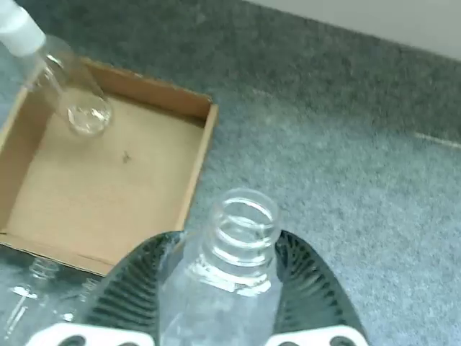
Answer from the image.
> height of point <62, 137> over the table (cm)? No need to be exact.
Approx. 0 cm.
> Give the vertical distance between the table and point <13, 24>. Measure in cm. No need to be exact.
Approx. 13 cm.
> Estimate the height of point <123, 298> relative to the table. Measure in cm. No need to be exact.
Approx. 20 cm.
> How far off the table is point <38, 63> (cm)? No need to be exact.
Approx. 10 cm.
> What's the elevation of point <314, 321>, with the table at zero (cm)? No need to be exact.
Approx. 21 cm.
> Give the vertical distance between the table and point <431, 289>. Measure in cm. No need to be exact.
Approx. 0 cm.
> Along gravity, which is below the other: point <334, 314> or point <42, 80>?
Point <42, 80>.
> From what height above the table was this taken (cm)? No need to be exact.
Approx. 30 cm.
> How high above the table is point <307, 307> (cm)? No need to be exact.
Approx. 21 cm.
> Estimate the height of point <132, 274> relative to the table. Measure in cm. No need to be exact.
Approx. 20 cm.
